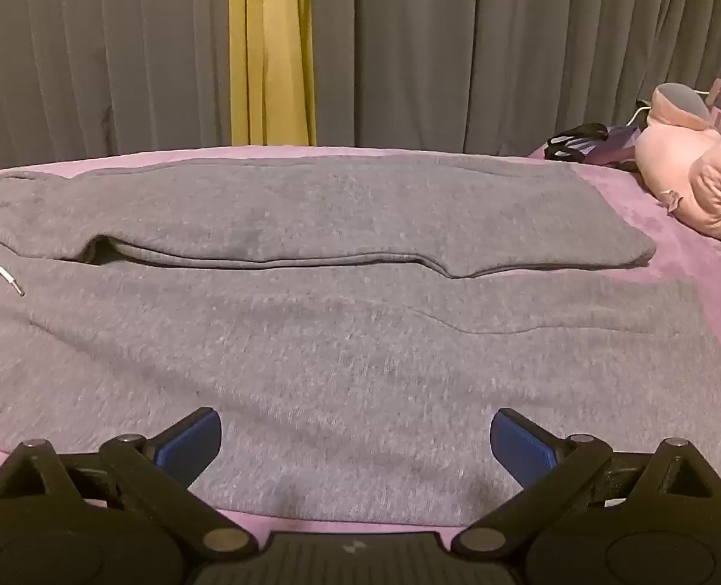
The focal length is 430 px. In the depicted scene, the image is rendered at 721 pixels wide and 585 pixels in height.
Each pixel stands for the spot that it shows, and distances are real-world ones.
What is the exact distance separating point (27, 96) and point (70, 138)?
254 millimetres

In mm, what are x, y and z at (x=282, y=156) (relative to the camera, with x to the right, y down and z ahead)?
(-115, -203, 624)

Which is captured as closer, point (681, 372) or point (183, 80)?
point (681, 372)

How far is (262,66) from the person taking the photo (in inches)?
46.30

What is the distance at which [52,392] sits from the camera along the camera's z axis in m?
0.293

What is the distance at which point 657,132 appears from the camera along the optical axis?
598 mm

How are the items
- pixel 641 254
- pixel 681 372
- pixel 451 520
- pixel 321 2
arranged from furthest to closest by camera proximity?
pixel 321 2
pixel 641 254
pixel 681 372
pixel 451 520

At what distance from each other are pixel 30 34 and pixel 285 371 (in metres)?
1.533

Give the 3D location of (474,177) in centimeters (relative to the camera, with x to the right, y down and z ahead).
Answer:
(15.5, -15.9, 57.4)

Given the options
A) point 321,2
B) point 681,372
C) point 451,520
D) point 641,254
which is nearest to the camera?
point 451,520

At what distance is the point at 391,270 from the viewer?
41.9cm

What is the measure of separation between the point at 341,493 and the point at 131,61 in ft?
4.611

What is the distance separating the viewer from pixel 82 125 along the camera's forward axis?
1.220 metres

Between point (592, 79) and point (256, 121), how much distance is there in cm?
114.2

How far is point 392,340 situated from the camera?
0.348m

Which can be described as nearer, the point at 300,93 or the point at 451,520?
the point at 451,520

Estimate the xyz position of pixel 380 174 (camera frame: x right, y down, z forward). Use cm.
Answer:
(2.6, -15.5, 56.2)

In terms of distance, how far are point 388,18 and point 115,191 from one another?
3.249 feet

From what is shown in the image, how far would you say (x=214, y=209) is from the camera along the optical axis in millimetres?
489

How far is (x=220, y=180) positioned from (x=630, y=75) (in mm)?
1448

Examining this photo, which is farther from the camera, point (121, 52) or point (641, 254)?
point (121, 52)

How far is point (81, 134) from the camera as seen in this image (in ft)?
4.075

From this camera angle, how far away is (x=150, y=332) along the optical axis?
0.346 m
